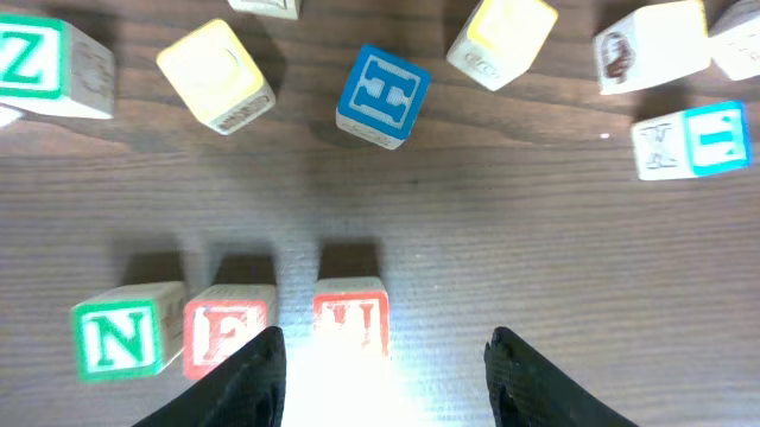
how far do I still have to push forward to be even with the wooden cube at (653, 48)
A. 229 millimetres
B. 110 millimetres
B.
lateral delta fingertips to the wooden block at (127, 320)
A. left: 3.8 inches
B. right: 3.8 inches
A.
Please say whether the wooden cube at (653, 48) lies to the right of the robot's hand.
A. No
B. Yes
B.
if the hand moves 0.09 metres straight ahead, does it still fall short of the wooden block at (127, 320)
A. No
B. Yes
A.
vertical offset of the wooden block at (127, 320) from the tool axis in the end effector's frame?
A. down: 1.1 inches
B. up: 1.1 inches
A.
